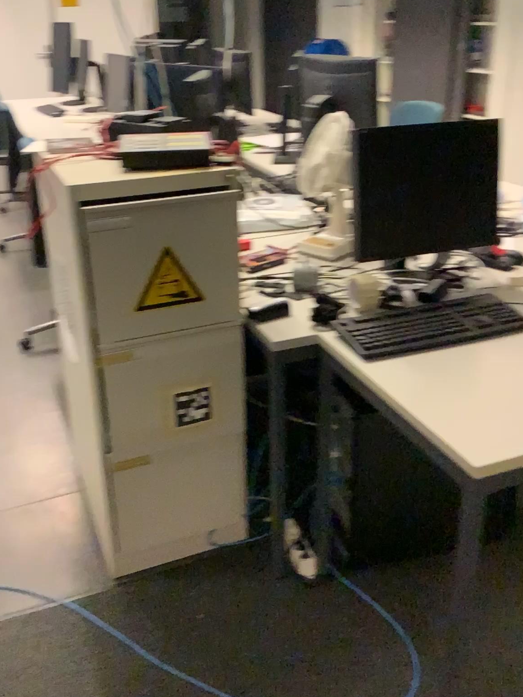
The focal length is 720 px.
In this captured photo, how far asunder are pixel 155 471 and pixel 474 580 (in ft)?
3.00

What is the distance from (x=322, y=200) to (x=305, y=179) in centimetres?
9

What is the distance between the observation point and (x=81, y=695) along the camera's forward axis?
1.70 m

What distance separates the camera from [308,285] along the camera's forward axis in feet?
6.65

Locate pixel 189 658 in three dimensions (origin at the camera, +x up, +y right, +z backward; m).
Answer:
(-0.75, -0.18, -1.79)

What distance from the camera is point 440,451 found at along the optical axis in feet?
4.27

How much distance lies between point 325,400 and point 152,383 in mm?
478

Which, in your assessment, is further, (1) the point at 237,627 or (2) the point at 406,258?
(2) the point at 406,258

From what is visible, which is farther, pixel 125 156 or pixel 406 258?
pixel 406 258

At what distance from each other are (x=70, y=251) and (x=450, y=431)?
0.92 metres

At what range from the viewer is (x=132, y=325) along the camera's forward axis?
171 centimetres

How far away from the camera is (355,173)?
6.13 ft

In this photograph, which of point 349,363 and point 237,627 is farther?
point 237,627

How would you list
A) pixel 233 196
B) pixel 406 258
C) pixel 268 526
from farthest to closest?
pixel 268 526
pixel 406 258
pixel 233 196

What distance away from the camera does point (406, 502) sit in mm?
2056

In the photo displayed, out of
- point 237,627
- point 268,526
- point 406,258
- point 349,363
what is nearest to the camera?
point 349,363

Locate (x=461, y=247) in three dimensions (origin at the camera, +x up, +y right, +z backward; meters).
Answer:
(0.28, 0.56, -2.04)

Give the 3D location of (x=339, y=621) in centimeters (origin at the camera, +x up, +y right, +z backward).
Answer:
(-70, 20, -190)

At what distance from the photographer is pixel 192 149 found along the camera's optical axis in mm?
1717

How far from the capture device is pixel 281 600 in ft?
6.43

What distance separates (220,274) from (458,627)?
1068mm

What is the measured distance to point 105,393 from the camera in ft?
5.72

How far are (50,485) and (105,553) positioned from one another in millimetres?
501
